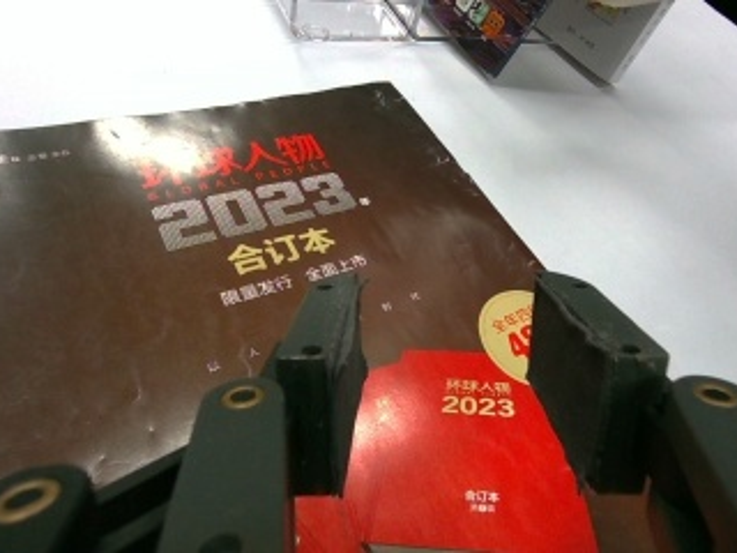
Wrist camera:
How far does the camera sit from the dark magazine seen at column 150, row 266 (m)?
0.181
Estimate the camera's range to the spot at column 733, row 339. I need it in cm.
21.6
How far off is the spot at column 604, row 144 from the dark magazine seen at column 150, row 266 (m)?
0.261
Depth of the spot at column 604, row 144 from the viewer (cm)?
29.6
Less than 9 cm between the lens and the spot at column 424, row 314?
no
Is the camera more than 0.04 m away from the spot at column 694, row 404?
yes
